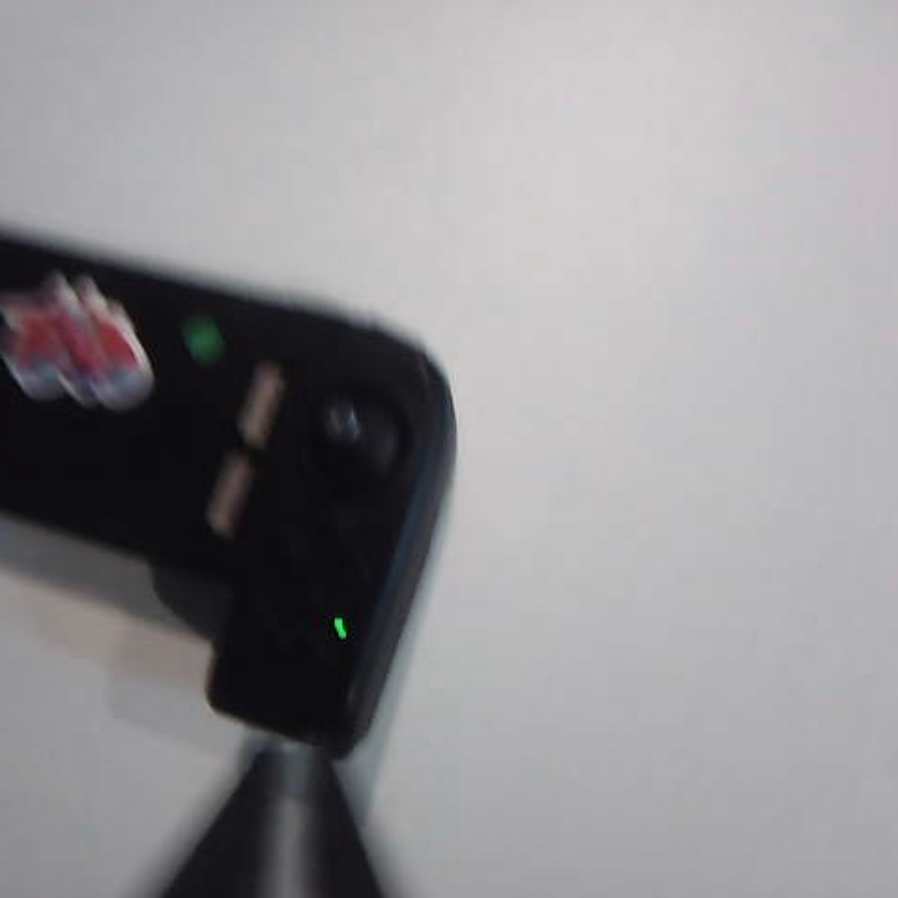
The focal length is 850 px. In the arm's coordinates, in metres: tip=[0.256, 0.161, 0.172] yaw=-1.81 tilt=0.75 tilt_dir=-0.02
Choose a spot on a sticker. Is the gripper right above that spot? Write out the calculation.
Sticker: at (66, 341)
Going straight down, the gripper lands at: (451, 675)
Error right in the picture ≈ -0.099 m
Error up in the picture ≈ 0.086 m
Picture right, in the arm's axes = (cos(yaw), sin(yaw)) = (cos(-1.81), sin(-1.81)) = (-0.237, -0.972)
Picture up, in the arm's axes = (-sin(yaw), cos(yaw)) = (0.972, -0.237)
Move = error right · picture right + error up · picture up = -0.099 · (-0.237, -0.972) + 0.086 · (0.972, -0.237) = (0.107, 0.076) m
Target = tip + move = (0.256, 0.161) + (0.107, 0.076) = (0.363, 0.237) m
Length of the move = √(0.107² + 0.076²) = 0.131 m
Lined up (within 0.02 m)? 0.131 ≥ 0.02, so no
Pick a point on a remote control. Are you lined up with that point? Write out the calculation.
Remote control: at (253, 444)
Going straight down, the gripper lands at: (451, 675)
Error right in the picture ≈ -0.045 m
Error up in the picture ≈ 0.057 m
Picture right, in the arm's axes = (cos(yaw), sin(yaw)) = (cos(-1.81), sin(-1.81)) = (-0.237, -0.972)
Picture up, in the arm's axes = (-sin(yaw), cos(yaw)) = (0.972, -0.237)
Move = error right · picture right + error up · picture up = -0.045 · (-0.237, -0.972) + 0.057 · (0.972, -0.237) = (0.066, 0.030) m
Target = tip + move = (0.256, 0.161) + (0.066, 0.030) = (0.322, 0.191) m
Length of the move = √(0.066² + 0.030²) = 0.072 m
Lined up (within 0.02 m)? 0.072 ≥ 0.02, so no
